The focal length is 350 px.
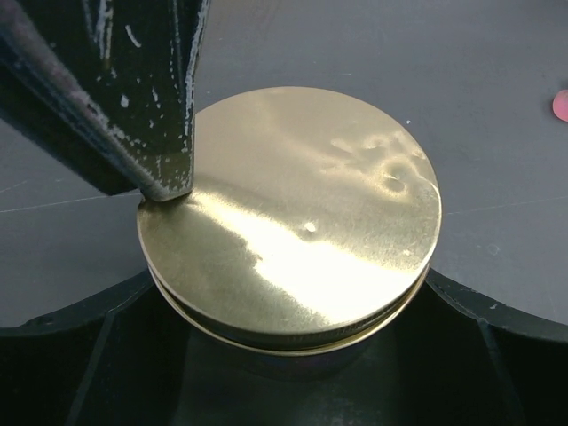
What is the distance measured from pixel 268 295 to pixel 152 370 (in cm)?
5.3

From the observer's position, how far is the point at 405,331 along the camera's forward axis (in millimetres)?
122

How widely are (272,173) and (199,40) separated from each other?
37 millimetres

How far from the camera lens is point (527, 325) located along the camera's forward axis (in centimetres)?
7.0

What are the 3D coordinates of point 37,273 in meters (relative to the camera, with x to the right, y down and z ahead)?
(-0.112, 0.027, 0.153)

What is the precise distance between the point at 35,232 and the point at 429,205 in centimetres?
17.5

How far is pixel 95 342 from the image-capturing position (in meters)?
0.074

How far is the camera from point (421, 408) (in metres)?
0.113

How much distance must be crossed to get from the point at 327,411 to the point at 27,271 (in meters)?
0.142

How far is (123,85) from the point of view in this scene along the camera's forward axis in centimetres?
6.6

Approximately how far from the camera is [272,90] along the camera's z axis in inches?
4.52

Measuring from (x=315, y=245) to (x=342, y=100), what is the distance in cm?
5.3

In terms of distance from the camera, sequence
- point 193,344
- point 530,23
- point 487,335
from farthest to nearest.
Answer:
point 530,23
point 193,344
point 487,335

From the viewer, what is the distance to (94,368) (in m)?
0.072

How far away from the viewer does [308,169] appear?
96mm

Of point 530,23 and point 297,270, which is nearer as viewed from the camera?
point 297,270

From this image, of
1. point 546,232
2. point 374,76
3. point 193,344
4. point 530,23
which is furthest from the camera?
point 530,23

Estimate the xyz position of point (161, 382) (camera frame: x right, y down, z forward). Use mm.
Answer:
(-42, 55, 113)

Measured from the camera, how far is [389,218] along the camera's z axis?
88 millimetres

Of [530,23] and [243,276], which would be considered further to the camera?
[530,23]

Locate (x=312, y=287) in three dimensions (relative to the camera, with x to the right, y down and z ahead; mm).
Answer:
(6, 17, 79)

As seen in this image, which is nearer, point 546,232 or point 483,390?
point 483,390

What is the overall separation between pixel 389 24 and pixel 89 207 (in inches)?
9.37
